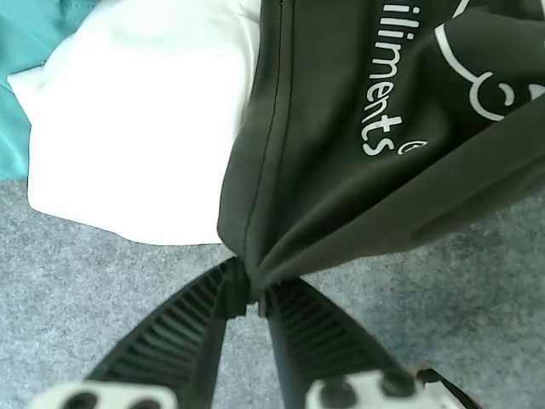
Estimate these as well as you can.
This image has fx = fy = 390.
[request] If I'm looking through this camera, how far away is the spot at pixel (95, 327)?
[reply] about 24.6 cm
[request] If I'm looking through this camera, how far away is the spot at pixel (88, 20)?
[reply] about 14.9 cm
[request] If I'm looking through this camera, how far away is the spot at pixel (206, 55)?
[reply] about 14.8 cm
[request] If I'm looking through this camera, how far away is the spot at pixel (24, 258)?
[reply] about 23.2 cm
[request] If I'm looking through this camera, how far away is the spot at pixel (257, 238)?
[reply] about 12.8 cm
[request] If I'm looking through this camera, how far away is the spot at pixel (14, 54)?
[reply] about 17.2 cm
